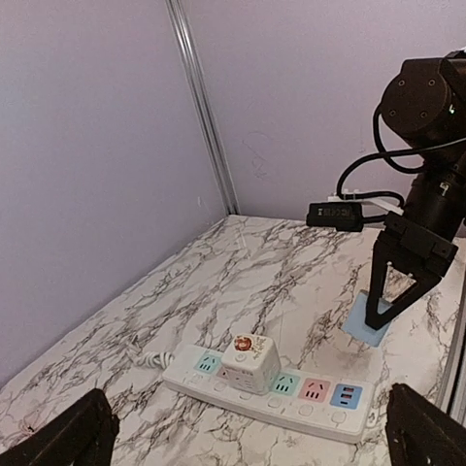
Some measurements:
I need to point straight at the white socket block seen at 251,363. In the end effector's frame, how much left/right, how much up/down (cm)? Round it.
right 1 cm, down 20 cm

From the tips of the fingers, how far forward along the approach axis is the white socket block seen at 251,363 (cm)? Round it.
around 21 cm

